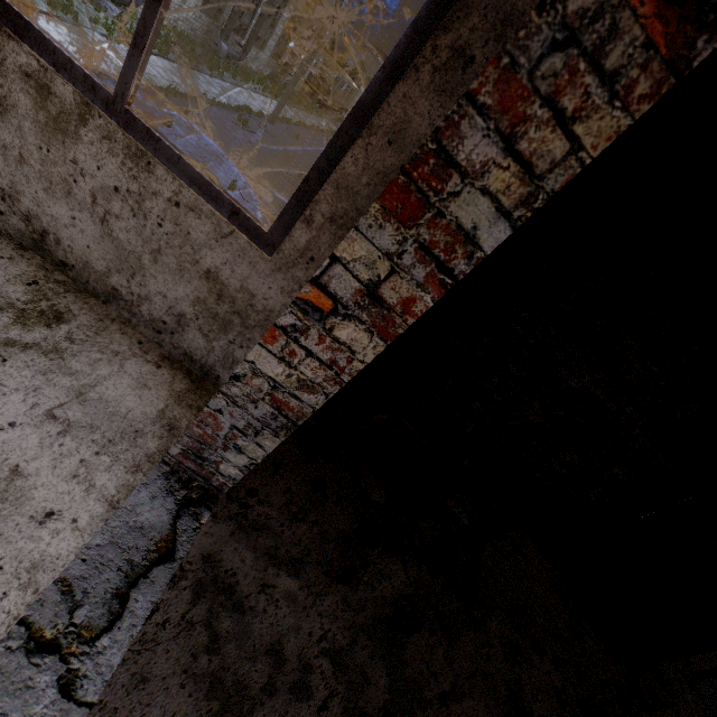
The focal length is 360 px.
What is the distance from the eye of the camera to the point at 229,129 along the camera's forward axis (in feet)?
65.3

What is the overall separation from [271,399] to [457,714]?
1.78 m

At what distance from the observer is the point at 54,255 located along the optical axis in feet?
5.68

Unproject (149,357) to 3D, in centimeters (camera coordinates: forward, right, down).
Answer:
(180, -105, 0)

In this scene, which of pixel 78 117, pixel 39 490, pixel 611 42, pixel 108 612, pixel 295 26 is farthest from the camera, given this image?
pixel 295 26

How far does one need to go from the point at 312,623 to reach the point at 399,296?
1421 mm

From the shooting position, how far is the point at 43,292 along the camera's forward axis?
1.64 m

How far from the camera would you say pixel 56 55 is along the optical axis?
4.38ft

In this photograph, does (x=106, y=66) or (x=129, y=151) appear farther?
(x=106, y=66)

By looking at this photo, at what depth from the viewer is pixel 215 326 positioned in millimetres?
1771

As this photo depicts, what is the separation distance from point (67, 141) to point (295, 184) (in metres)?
22.7

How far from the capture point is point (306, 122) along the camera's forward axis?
126 ft

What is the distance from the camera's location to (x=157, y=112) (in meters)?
15.0

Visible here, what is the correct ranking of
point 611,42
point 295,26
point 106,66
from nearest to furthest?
point 611,42, point 106,66, point 295,26

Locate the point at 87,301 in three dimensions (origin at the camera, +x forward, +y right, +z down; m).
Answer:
(1.77, -1.33, -0.28)

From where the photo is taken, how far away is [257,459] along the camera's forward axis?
1429 millimetres

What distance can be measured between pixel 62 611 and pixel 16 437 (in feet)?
1.96

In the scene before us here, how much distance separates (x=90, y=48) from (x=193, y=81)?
7532 millimetres

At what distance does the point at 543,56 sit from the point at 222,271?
4.44 feet

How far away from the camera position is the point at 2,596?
3.30ft

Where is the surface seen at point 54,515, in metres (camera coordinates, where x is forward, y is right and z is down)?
(1.19, -1.01, 0.52)

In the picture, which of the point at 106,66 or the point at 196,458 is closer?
the point at 196,458
